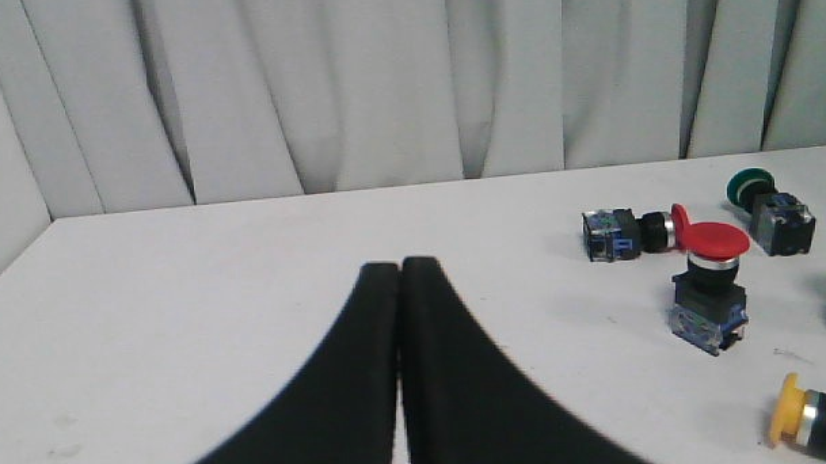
end effector approach offset of the upright red button at (711, 281) ... 9.5 inches
sideways alignment to the upright red button at (711, 281) ... 6.9 inches to the right
